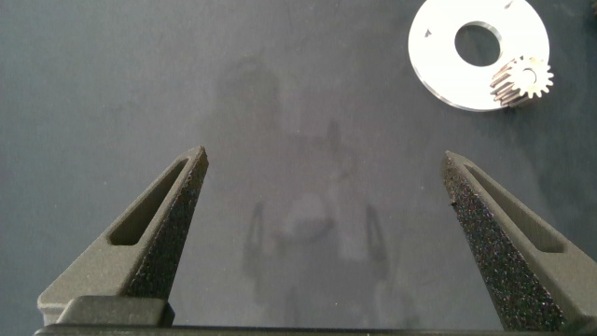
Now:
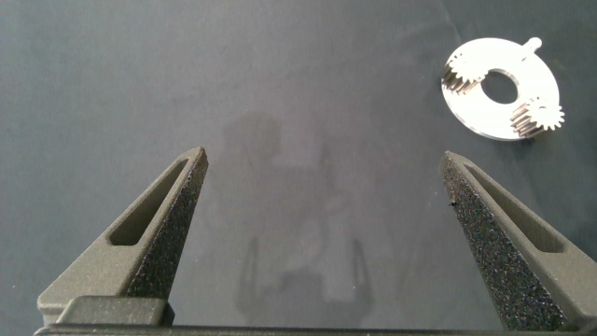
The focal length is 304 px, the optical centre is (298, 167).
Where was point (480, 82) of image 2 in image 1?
[454, 40]
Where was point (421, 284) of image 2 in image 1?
[394, 285]
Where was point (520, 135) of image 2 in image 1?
[501, 104]
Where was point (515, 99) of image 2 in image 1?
[496, 59]
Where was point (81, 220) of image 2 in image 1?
[15, 259]
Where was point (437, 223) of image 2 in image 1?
[409, 217]
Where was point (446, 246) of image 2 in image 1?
[421, 242]
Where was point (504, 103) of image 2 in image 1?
[483, 65]
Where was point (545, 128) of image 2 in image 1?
[530, 95]
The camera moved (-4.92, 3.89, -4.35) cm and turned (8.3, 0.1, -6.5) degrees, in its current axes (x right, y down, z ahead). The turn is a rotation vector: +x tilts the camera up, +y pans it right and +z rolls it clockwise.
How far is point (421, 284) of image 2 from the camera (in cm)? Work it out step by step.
In image 1: (394, 285)
Lens distortion: small
With the camera's turn undone = (394, 285) rotated by (-8.3, -0.1, 6.5) degrees = (383, 350)
Parallax in y = 350 − 284 = 66 px
Pixels from centre = 350 − 167 = 183 px
Depth = (focal length × move down − pixels from centre × move ahead) ÷ parallax = (304 × 3.89 − 183 × (-4.35)) ÷ 66 = (1182.56 − (-796.05)) ÷ 66 = 1978.61 ÷ 66 = 30.0 cm
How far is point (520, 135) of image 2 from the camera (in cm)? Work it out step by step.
In image 1: (501, 104)
Lens distortion: small
With the camera's turn undone = (501, 104) rotated by (-8.3, -0.1, 6.5) degrees = (501, 172)
Parallax in y = 172 − 135 = 37 px
Pixels from centre = 172 − 167 = 5 px
Depth = (focal length × move down − pixels from centre × move ahead) ÷ parallax = (304 × 3.89 − 5 × (-4.35)) ÷ 37 = (1182.56 − (-21.75)) ÷ 37 = 1204.31 ÷ 37 = 32.5 cm
